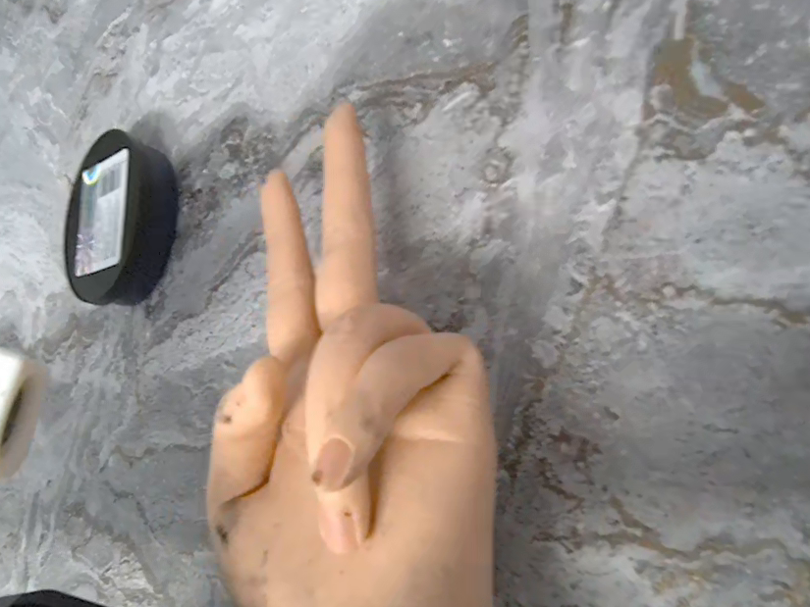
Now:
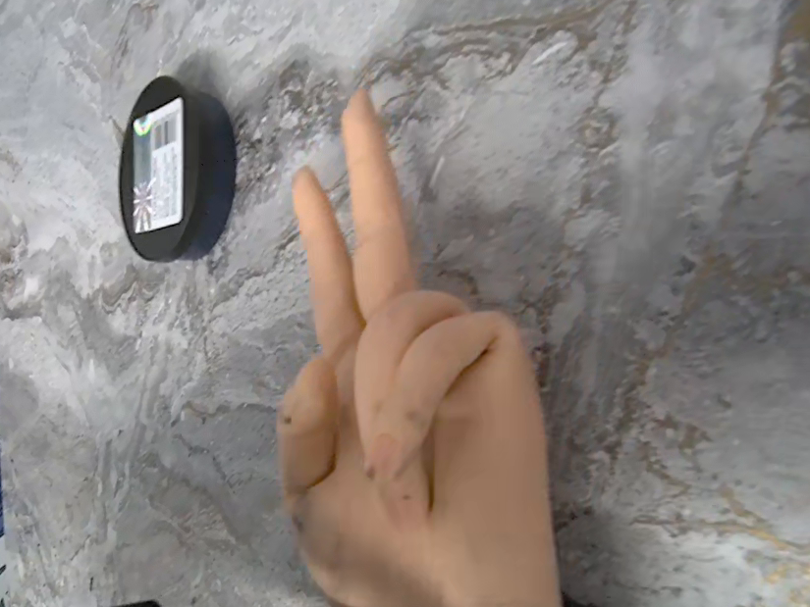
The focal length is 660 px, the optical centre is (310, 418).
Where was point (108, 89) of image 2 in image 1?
[66, 150]
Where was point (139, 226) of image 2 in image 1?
[80, 269]
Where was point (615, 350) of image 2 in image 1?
[513, 370]
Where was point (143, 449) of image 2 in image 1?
[70, 498]
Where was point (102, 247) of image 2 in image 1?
[47, 298]
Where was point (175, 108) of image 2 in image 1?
[121, 158]
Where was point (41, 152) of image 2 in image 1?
out of view
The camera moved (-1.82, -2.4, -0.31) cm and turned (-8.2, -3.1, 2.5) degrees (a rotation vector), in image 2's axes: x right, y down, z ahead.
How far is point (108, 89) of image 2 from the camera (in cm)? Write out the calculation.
Match in image 1: (66, 150)
Lens distortion: small, but non-square pixels can throw off triangulation
Depth ≈ 41.1 cm
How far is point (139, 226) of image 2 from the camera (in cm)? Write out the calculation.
Match in image 1: (80, 269)
Lens distortion: small, but non-square pixels can throw off triangulation
Depth ≈ 34.2 cm
